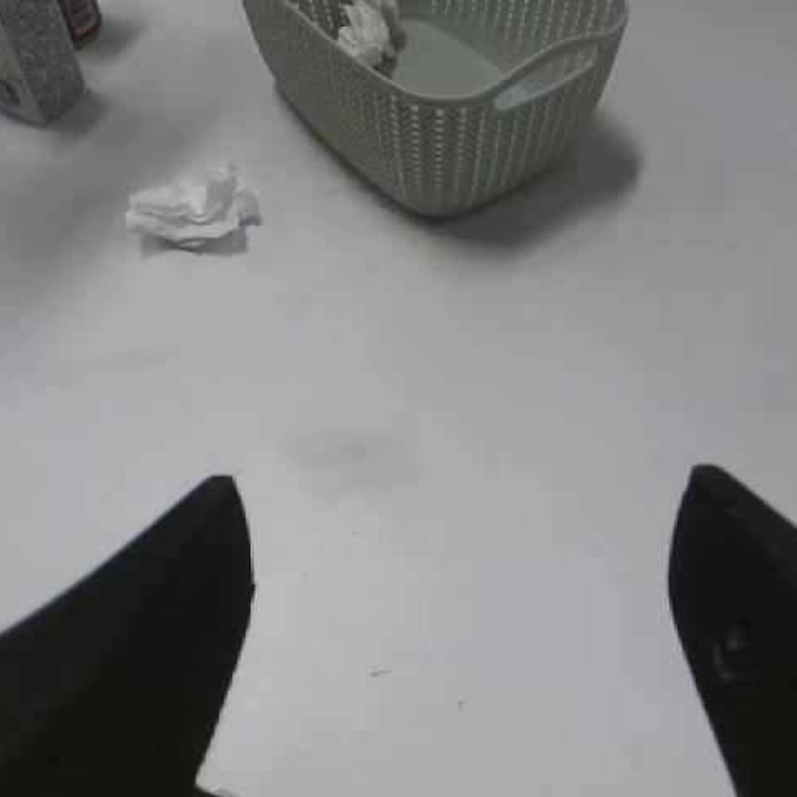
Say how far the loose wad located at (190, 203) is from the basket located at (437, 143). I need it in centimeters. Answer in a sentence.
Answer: The straight-line distance between the loose wad located at (190, 203) and the basket located at (437, 143) is 14.0 centimeters.
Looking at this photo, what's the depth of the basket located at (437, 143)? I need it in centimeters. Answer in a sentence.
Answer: The estimated depth of the basket located at (437, 143) from the camera is 38.5 centimeters.
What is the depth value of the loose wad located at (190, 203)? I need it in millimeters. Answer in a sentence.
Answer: The depth of the loose wad located at (190, 203) is 428 millimeters.
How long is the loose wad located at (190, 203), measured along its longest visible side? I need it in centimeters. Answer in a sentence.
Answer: Based on the photo, the length of the loose wad located at (190, 203) is estimated at 6.4 centimeters.
